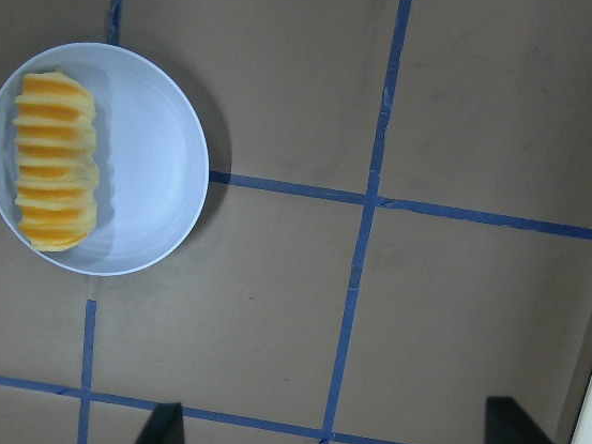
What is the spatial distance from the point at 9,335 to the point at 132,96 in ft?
0.882

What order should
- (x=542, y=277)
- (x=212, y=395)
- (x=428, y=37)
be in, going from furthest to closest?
(x=212, y=395), (x=542, y=277), (x=428, y=37)

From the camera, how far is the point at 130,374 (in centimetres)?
49.3

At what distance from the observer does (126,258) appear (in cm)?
46.2

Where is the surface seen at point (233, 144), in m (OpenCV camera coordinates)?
(-0.056, -0.069, 0.449)

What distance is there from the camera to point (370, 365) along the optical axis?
1.566 feet

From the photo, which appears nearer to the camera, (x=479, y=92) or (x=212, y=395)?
(x=479, y=92)

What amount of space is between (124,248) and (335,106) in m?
0.234

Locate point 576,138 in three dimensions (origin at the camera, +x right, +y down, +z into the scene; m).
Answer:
(0.242, -0.072, 0.431)

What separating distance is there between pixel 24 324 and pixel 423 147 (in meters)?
0.419

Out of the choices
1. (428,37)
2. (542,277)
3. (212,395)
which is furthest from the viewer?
(212,395)

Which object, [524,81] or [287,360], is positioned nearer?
[524,81]

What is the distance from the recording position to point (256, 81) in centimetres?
43.8

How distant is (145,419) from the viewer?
501 mm

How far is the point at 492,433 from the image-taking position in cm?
13.9

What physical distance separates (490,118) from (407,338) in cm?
21.3

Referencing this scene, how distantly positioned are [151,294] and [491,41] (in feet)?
1.248

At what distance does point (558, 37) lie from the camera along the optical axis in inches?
16.45

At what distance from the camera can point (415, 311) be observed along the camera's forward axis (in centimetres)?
46.6

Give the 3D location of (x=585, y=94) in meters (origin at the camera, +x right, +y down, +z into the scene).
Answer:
(0.246, -0.108, 0.425)

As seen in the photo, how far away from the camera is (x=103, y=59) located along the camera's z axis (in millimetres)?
425

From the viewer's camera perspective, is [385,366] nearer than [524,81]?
No

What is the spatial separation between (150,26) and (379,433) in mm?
438
